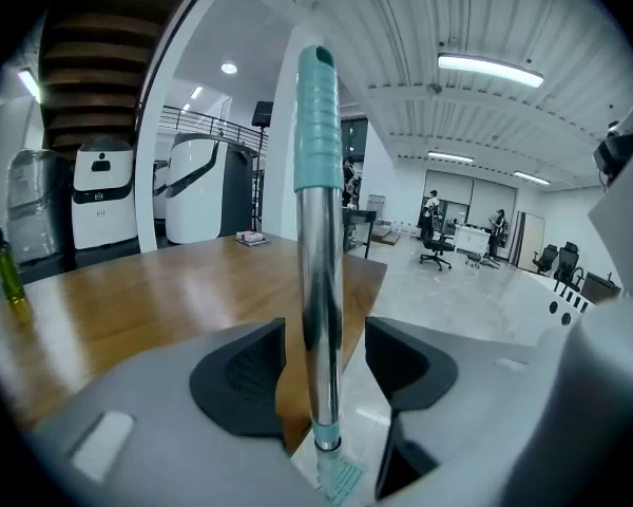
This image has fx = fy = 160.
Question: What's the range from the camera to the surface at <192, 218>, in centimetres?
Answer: 95.4 cm.

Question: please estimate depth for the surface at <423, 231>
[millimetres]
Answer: 4668 mm.

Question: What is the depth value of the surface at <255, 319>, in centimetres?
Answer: 23.4 cm.

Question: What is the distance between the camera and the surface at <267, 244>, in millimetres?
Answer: 572 mm.

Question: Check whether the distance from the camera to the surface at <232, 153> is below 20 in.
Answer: No.

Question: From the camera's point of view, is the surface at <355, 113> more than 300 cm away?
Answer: Yes.

